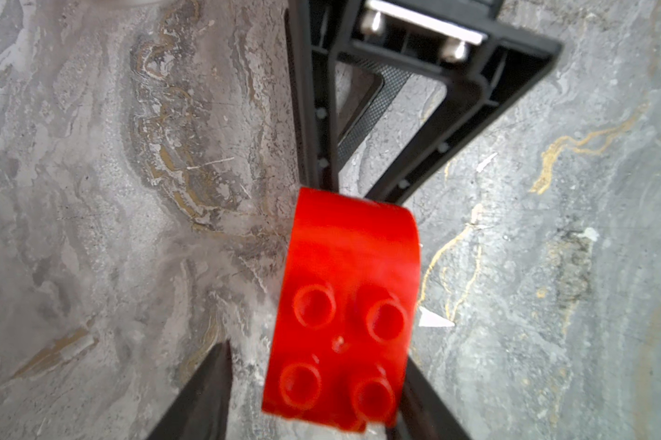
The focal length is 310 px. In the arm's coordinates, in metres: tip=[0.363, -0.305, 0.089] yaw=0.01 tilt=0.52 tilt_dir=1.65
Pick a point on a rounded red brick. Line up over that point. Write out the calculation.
Rounded red brick: at (342, 307)
Spot straight below the gripper: (305, 353)
Offset right in the image ≈ 0.009 m
Offset up in the image ≈ 0.021 m
Image right, in the arm's axes = (cos(yaw), sin(yaw)) = (cos(0.01), sin(0.01)) = (1.000, 0.010)
Image up, in the arm's axes = (-sin(yaw), cos(yaw)) = (-0.010, 1.000)
Move = offset right * image right + offset up * image up = 0.009 * (1.000, 0.010) + 0.021 * (-0.010, 1.000) = (0.009, 0.021) m
Target = tip + move = (0.363, -0.305) + (0.009, 0.021) = (0.372, -0.284) m
Length of the move = sqrt(0.009^2 + 0.021^2) = 0.023 m
Already lined up (within 0.02 m)? 0.023 >= 0.02, so no
